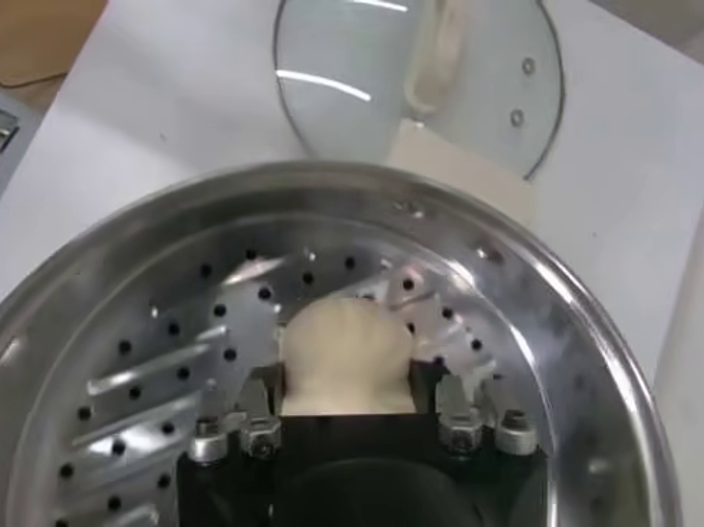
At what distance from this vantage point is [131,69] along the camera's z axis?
39.0 cm

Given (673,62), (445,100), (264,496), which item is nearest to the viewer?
(264,496)

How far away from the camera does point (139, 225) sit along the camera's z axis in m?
0.208

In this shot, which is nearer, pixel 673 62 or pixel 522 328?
pixel 522 328

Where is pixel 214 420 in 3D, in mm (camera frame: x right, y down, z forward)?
(-45, 51, 152)

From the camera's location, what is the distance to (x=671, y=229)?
0.485 metres

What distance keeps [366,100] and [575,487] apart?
0.341 m

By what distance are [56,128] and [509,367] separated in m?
0.382

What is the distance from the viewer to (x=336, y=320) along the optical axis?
0.747 feet

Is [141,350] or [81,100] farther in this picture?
[81,100]

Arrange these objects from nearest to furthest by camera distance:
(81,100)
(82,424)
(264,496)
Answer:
(264,496), (82,424), (81,100)

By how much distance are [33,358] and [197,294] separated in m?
0.077

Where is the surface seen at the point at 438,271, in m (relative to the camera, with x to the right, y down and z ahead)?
(0.046, 0.004, 0.254)

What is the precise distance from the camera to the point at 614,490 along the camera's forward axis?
0.216m

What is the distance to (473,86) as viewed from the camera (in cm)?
45.5

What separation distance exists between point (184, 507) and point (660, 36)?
66.7 centimetres

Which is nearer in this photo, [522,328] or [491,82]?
[522,328]

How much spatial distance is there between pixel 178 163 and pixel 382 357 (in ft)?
0.857

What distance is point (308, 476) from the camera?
13.3 cm

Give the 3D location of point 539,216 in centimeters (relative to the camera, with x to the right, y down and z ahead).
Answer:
(17.8, -4.4, 45.6)

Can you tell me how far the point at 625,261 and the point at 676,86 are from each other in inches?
7.93

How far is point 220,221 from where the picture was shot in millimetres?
234

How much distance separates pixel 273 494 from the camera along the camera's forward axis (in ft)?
0.423
